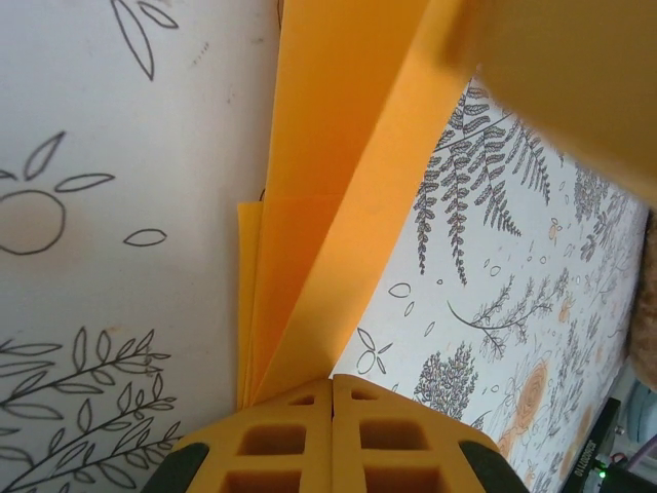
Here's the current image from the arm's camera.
**Question:** From the camera's point of view, which is nearer: the paper at (x=318, y=206) or the spot at pixel (x=634, y=176)? Tell me briefly.
**Answer:** The spot at pixel (x=634, y=176) is closest.

**Question:** Tell me if the spot at pixel (x=562, y=103) is farther away than the spot at pixel (x=457, y=306). True or false?
**Answer:** False

**Question:** Depth to the spot at pixel (x=110, y=402), please. No need to be exact. Tell me briefly.
**Answer:** The camera is 6 cm from the spot at pixel (x=110, y=402).

